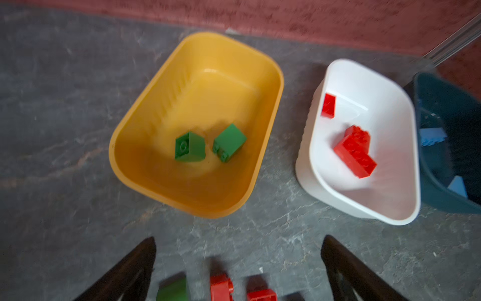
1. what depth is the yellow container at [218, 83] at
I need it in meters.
about 0.311m
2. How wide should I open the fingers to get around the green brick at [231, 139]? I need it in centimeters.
about 3.3cm
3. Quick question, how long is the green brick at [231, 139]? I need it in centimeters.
about 4.7cm
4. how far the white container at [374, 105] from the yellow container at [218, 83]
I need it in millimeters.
about 313mm
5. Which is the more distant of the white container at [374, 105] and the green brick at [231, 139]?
the white container
